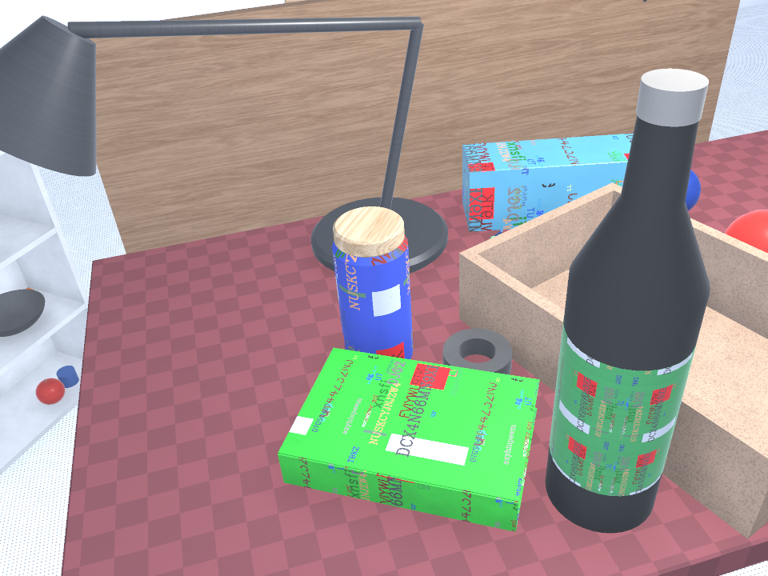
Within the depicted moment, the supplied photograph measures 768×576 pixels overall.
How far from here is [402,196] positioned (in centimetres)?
119.1

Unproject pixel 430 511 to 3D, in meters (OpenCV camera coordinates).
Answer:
(0.032, 0.158, 0.501)

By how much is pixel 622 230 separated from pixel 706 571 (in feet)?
0.849

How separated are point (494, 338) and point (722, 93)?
3.002 meters

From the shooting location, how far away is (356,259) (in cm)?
54.8

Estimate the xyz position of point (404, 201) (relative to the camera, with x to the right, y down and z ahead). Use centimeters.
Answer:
(2.4, -10.1, 82.8)

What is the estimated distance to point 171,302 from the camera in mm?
725

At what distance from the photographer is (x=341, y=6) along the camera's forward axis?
989 millimetres

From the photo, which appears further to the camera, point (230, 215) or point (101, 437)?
point (230, 215)

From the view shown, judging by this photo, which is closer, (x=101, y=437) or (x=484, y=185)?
(x=101, y=437)

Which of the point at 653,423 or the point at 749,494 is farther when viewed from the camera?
the point at 749,494

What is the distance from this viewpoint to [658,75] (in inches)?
13.35

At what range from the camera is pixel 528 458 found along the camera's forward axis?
53.6 centimetres

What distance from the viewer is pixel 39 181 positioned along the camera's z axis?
1552 mm

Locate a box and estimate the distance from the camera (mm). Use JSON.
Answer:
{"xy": [536, 176], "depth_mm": 759}

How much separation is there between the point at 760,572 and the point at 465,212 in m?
0.996

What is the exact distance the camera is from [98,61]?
37.18 inches

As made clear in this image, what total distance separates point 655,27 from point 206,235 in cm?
79.6
